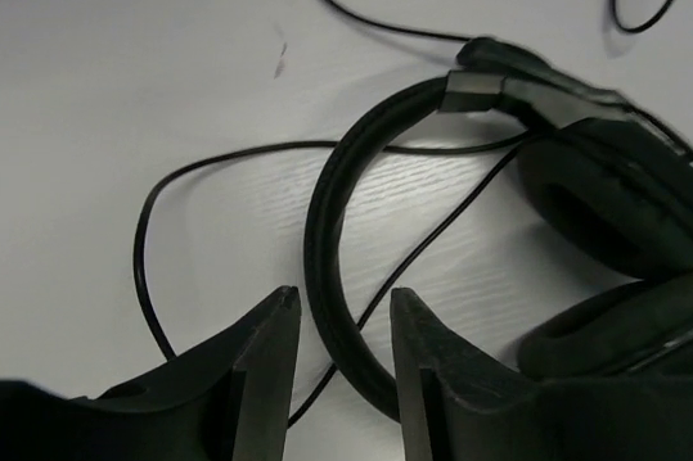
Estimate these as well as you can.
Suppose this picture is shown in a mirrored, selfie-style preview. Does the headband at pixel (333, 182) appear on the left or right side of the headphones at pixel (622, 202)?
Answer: right
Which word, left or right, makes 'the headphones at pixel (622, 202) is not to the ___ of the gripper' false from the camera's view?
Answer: right
